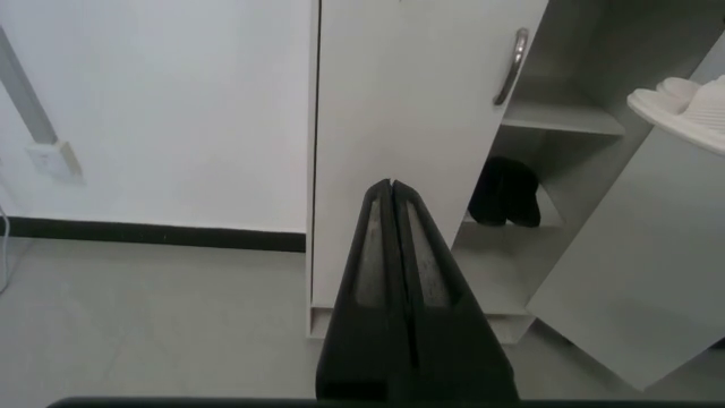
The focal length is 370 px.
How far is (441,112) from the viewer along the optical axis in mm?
483

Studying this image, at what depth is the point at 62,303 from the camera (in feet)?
2.90

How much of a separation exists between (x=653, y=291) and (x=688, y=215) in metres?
0.15

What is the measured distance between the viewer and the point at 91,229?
97.7 cm

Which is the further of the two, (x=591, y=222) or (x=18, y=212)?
(x=18, y=212)

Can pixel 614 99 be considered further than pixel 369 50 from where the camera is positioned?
Yes

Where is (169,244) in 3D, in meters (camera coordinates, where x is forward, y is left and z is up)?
(1.012, 0.523, -0.099)

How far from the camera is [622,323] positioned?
0.69 metres

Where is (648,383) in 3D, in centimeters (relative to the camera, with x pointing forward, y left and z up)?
(70.1, -54.3, -33.3)

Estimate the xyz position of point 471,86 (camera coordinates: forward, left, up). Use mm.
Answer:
(461, -137, 150)

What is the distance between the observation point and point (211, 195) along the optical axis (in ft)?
3.02

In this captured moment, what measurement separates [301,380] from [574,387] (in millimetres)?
650

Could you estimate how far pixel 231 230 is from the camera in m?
0.99

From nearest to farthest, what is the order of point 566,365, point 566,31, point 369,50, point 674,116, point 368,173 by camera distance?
point 674,116, point 369,50, point 368,173, point 566,31, point 566,365

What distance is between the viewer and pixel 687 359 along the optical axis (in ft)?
2.05

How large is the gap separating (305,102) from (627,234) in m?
0.63

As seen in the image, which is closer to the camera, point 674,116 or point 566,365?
point 674,116

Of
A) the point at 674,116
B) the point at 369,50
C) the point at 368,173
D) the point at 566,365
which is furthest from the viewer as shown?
the point at 566,365

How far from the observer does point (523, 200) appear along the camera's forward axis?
29.95 inches

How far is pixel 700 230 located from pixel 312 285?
626mm

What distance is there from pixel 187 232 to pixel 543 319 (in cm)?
89.5

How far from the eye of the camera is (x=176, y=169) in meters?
0.87

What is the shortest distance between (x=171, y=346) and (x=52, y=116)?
21.76 inches
